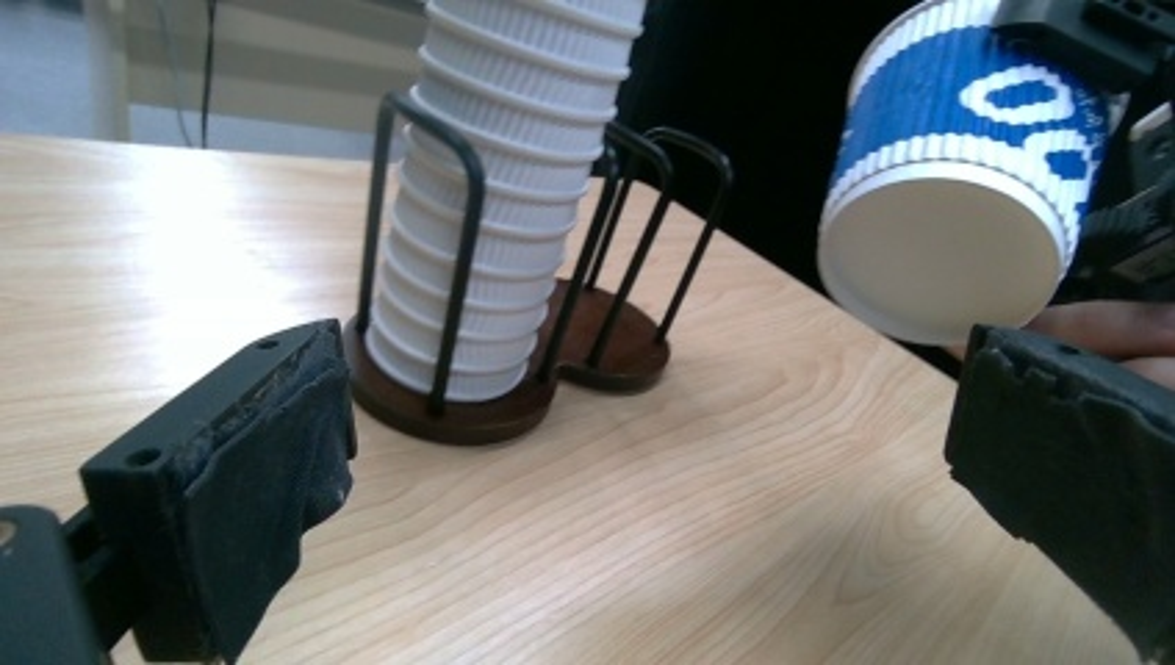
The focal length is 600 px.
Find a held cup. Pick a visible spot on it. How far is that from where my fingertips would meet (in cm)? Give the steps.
Where the fingertips would meet: pixel (638, 372), depth ≈ 11.4 cm
Held cup: pixel (957, 178), depth ≈ 13.9 cm
Ahead = object depth - fingertip depth = 13.9 - 11.4 = 2.5 cm
Right of the fingertips ≈ 7.7 cm
Down from the fingertips ≈ -4.3 cm
Distance = √(ahead² + right² + down²) = √(2.5² + 7.7² + (-4.3)²) = 9.2 cm
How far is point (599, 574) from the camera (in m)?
0.230
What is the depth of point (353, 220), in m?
0.410
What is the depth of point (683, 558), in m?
0.250
